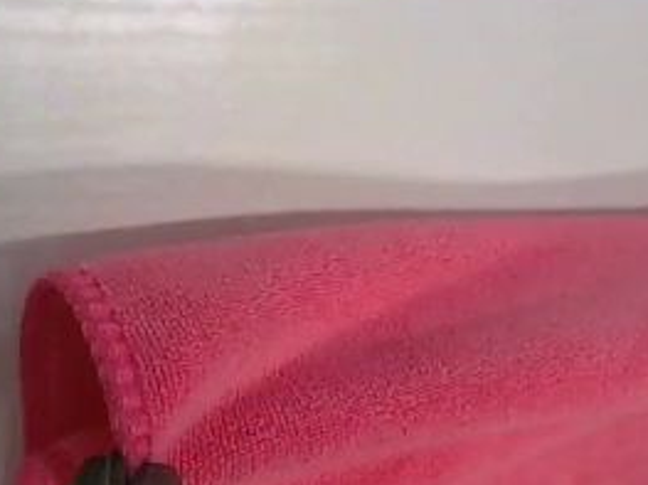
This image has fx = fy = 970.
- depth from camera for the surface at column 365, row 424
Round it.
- About 18 cm.
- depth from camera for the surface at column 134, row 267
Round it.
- About 17 cm.
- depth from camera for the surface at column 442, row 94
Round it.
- About 22 cm.
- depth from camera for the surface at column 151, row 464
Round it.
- About 13 cm.
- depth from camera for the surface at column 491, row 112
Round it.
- About 23 cm.
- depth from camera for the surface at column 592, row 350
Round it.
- About 21 cm.
